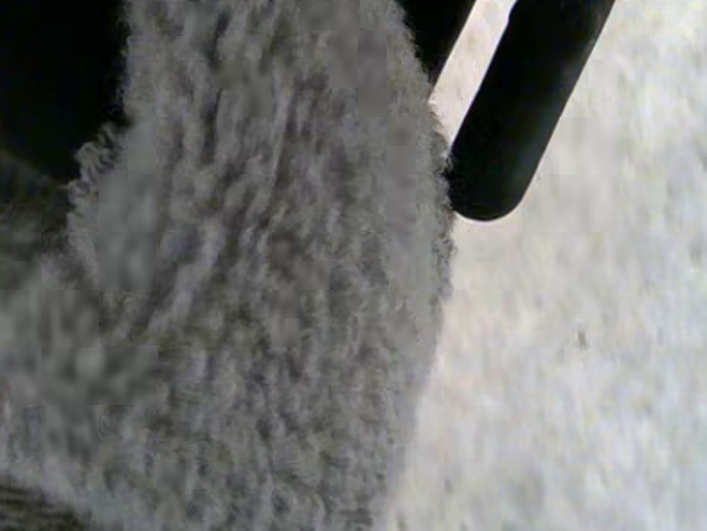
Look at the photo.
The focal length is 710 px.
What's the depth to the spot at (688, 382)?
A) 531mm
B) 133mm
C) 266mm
A) 531mm
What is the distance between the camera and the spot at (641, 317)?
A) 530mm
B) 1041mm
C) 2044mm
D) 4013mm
A) 530mm
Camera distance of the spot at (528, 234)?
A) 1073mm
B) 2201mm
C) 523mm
C) 523mm
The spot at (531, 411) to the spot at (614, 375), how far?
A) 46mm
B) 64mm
B) 64mm
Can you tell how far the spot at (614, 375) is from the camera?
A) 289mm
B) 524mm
B) 524mm
